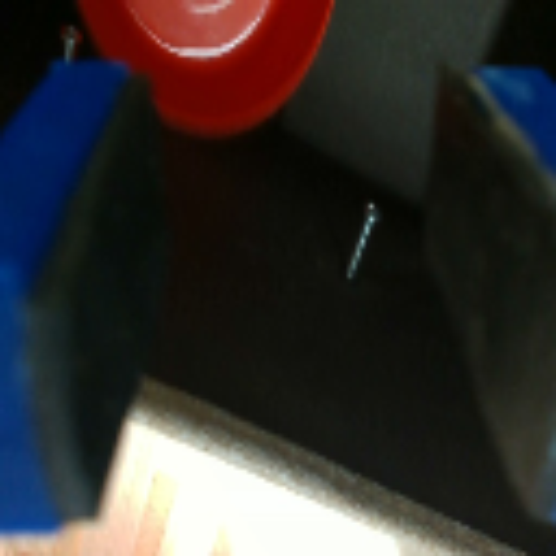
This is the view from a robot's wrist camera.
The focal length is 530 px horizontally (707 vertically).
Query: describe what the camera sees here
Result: Two blue gripper fingers with dark inner pads frame a dark surface holding a small thin metal screw or nail, with a red round dish at the top, a similar small metal piece at upper left and a bright area at the bottom.
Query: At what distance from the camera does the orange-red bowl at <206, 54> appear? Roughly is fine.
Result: 25 cm
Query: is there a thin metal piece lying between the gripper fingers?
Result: Yes, there is.
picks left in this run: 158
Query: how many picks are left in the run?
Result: 158 picks
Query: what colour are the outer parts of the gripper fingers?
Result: They're blue.
